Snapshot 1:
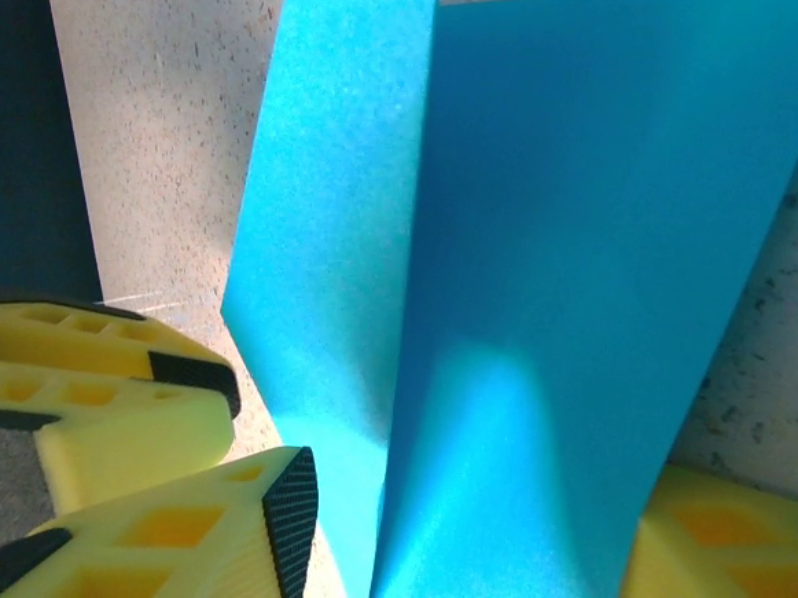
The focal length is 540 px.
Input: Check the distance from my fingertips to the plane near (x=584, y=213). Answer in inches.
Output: 2.0
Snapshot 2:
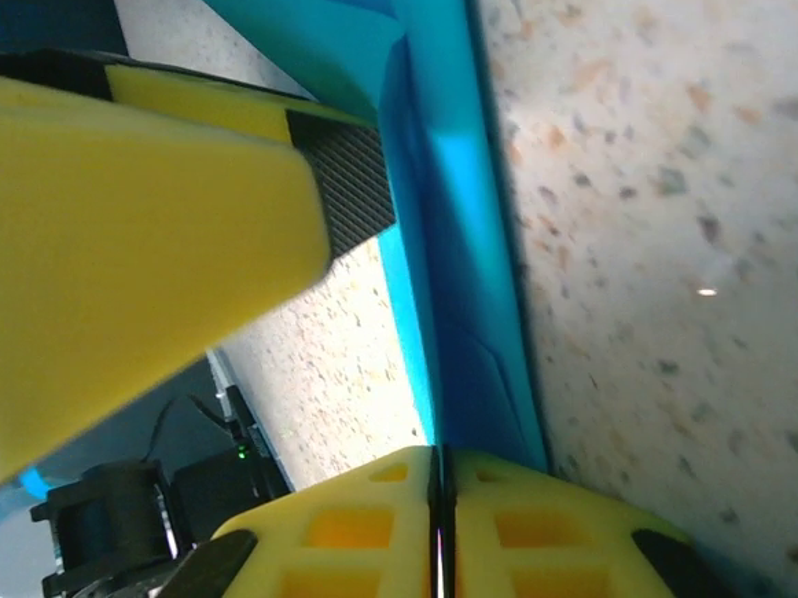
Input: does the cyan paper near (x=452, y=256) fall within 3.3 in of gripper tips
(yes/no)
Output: Yes
